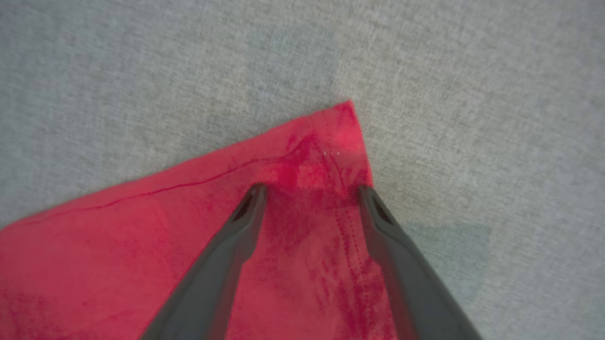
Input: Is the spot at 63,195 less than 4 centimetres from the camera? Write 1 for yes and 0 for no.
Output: 0
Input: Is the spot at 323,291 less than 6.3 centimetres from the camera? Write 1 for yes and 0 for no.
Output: 0
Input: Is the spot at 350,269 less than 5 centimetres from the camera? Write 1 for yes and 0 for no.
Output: 0
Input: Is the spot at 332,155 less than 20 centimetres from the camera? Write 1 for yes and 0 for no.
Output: 1
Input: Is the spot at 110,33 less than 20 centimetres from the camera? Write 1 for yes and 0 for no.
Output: 1
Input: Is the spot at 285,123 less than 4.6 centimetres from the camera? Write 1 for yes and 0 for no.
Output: 0
